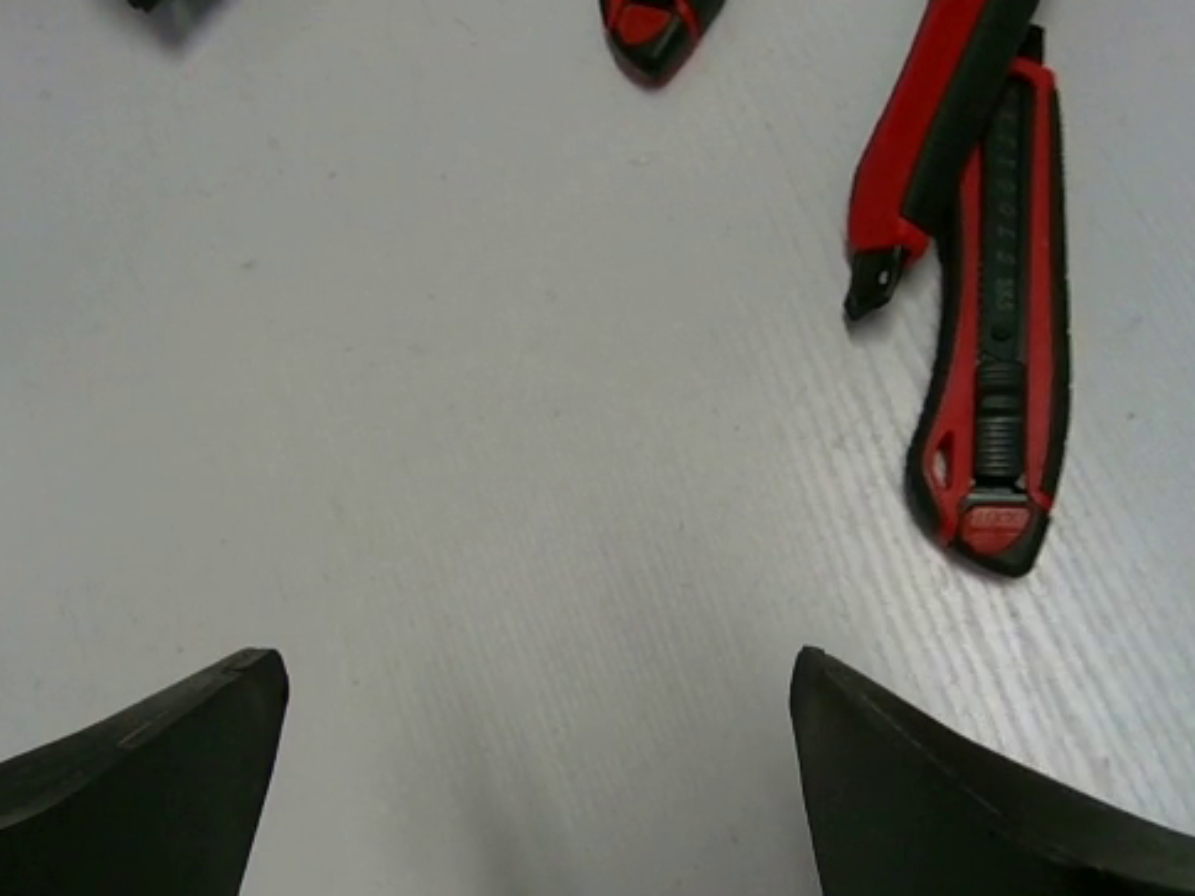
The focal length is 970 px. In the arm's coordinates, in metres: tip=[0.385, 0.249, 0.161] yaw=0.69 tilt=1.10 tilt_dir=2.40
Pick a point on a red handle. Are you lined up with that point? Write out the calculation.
Red handle: pixel (922, 136)
Spot straight below the gripper: (688, 716)
Error right in the image: about 0.073 m
Error up in the image: about 0.154 m
Image right, in the arm's axes = (cos(yaw), sin(yaw)) = (cos(0.69), sin(0.69)) = (0.771, 0.637)
Image up, in the arm's axes = (-sin(yaw), cos(yaw)) = (-0.637, 0.771)
Move = error right * image right + error up * image up = 0.073 * (0.771, 0.637) + 0.154 * (-0.637, 0.771) = (-0.042, 0.165) m
New position = tip + move = (0.385, 0.249) + (-0.042, 0.165) = (0.343, 0.414) m
Distance to move = sqrt((-0.042)^2 + 0.165^2) = 0.170 m
Lined up (within 0.02 m)? 0.170 >= 0.02, so no
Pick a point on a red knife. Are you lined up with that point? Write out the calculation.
Red knife: pixel (998, 359)
Spot straight below the gripper: (688, 716)
Error right in the image: about 0.090 m
Error up in the image: about 0.095 m
Image right, in the arm's axes = (cos(yaw), sin(yaw)) = (cos(0.69), sin(0.69)) = (0.771, 0.637)
Image up, in the arm's axes = (-sin(yaw), cos(yaw)) = (-0.637, 0.771)
Move = error right * image right + error up * image up = 0.090 * (0.771, 0.637) + 0.095 * (-0.637, 0.771) = (0.009, 0.131) m
New position = tip + move = (0.385, 0.249) + (0.009, 0.131) = (0.394, 0.380) m
Distance to move = sqrt(0.009^2 + 0.131^2) = 0.131 m
Lined up (within 0.02 m)? 0.131 >= 0.02, so no
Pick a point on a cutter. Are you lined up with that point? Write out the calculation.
Cutter: pixel (648, 13)
Spot straight below the gripper: (688, 716)
Error right in the image: about -0.006 m
Error up in the image: about 0.221 m
Image right, in the arm's axes = (cos(yaw), sin(yaw)) = (cos(0.69), sin(0.69)) = (0.771, 0.637)
Image up, in the arm's axes = (-sin(yaw), cos(yaw)) = (-0.637, 0.771)
Move = error right * image right + error up * image up = -0.006 * (0.771, 0.637) + 0.221 * (-0.637, 0.771) = (-0.145, 0.167) m
New position = tip + move = (0.385, 0.249) + (-0.145, 0.167) = (0.240, 0.416) m
Distance to move = sqrt((-0.145)^2 + 0.167^2) = 0.221 m
Lined up (within 0.02 m)? 0.221 >= 0.02, so no
